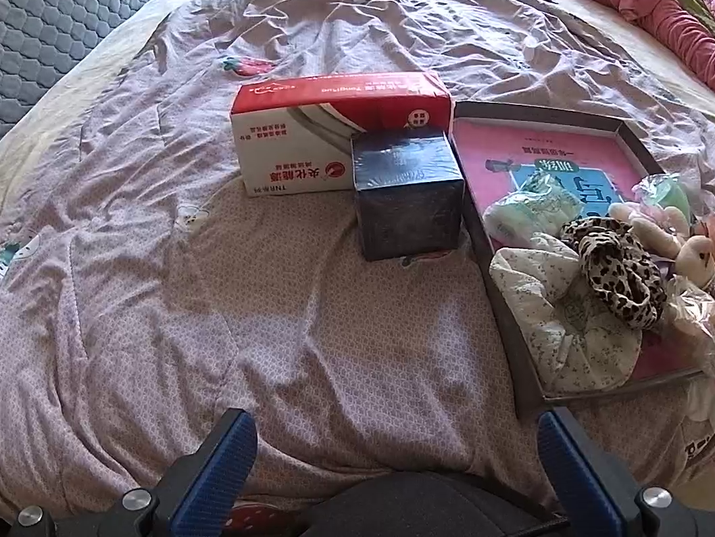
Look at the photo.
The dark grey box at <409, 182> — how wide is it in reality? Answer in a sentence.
To grasp the dark grey box at <409, 182>, the gripper must open about 2.9 inches.
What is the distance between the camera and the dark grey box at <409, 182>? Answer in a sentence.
The range from the camera to the dark grey box at <409, 182> is 10.5 inches.
